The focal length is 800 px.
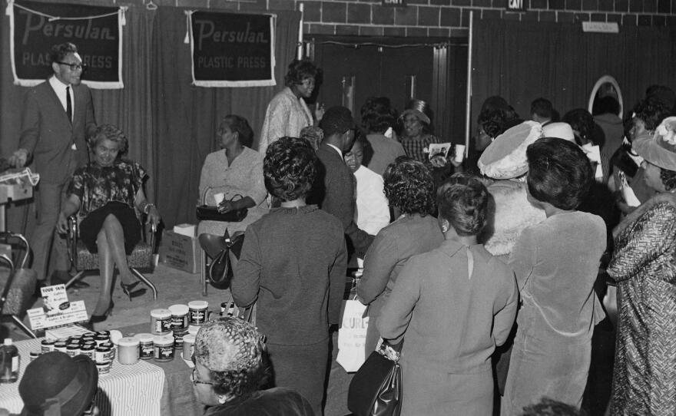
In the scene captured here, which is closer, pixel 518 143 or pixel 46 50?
pixel 518 143

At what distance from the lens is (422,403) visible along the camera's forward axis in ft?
9.64

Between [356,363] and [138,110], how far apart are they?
3.88m

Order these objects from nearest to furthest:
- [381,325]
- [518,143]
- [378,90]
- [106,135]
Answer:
[381,325] < [518,143] < [106,135] < [378,90]

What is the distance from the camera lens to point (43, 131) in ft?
20.1

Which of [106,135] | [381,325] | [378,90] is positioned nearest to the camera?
[381,325]

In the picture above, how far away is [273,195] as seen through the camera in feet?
10.7

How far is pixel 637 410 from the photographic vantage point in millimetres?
3240

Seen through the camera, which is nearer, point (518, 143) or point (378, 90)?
point (518, 143)

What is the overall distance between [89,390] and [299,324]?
958 millimetres

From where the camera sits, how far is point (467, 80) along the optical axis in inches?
336

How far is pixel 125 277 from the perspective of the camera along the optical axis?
565cm

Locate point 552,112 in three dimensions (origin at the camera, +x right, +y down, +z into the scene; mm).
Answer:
(2097, -934, 7855)

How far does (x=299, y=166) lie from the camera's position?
318 cm

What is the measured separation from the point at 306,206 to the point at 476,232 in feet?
2.33

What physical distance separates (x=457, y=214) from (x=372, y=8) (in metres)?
5.66

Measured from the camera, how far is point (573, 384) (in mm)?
3158

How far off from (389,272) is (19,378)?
1.50 meters

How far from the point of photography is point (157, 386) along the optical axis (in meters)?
3.30

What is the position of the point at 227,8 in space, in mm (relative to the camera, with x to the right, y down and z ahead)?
(-1009, -1824, 7359)

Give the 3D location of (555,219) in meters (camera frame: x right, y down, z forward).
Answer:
(0.83, 0.04, 3.05)

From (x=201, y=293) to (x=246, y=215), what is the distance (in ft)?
2.39

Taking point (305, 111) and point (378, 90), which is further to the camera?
point (378, 90)
